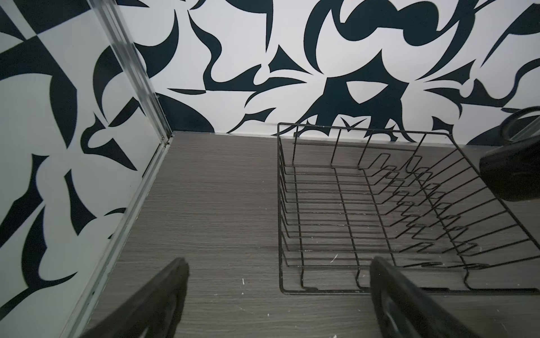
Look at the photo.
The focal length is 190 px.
- How far does the camera sit from pixel (332, 281), in millimetres? Leave out the unit.
= 357
- Which is further into the scene, pixel (273, 249) or pixel (188, 320)?
= pixel (273, 249)
- how far away is pixel (173, 163) from the camera in this shot
Measure in millimetres. Leave out the unit.
= 487
- Could you work out the distance between pixel (332, 281) and pixel (219, 51), in millimetres? Leave out the unit.
= 515
